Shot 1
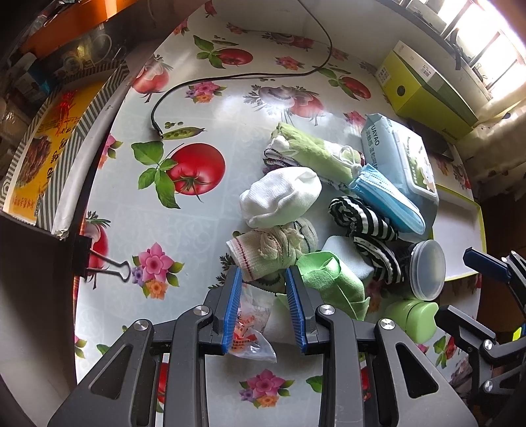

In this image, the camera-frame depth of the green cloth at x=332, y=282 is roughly 135 millimeters.
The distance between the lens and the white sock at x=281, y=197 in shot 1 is 142 millimeters.
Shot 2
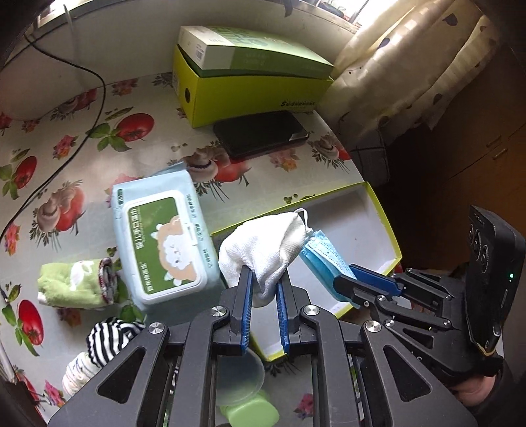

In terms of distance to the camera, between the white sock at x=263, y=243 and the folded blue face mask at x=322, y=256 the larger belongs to the folded blue face mask.
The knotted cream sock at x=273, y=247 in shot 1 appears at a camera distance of 163 millimeters.
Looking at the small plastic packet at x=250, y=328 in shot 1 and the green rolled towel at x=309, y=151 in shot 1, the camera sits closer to the small plastic packet.
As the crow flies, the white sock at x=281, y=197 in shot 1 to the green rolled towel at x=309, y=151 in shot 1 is 85 millimeters.
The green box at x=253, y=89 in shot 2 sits 264 millimeters from the camera.
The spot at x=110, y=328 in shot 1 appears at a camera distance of 156 millimeters.
